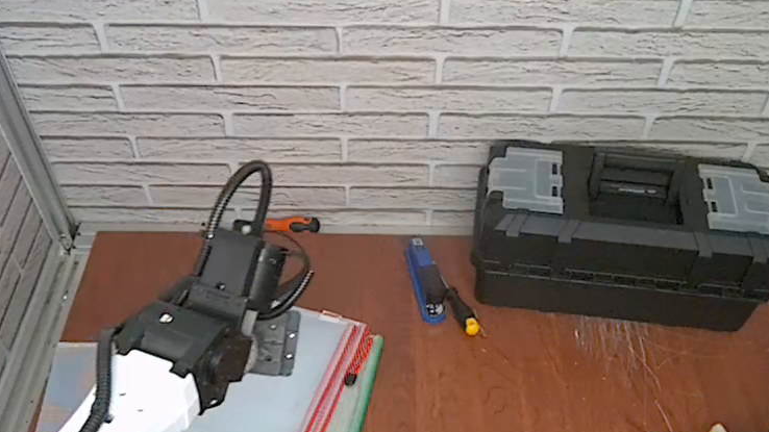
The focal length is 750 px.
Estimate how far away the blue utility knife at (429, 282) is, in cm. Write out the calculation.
Edges: (416, 237), (442, 326)
True size ≈ 14.4 cm
Apparent size = √((442 − 416)² + (326 − 237)²) = 93 px
Depth = focal length × true size ÷ apparent size = 750 × 14.4 ÷ 93 = 116.1 cm
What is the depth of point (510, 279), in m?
1.04
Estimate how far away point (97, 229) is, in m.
1.25
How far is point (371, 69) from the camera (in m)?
1.05
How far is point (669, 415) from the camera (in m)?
1.02
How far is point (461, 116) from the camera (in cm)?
110.9
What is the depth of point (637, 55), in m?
1.03
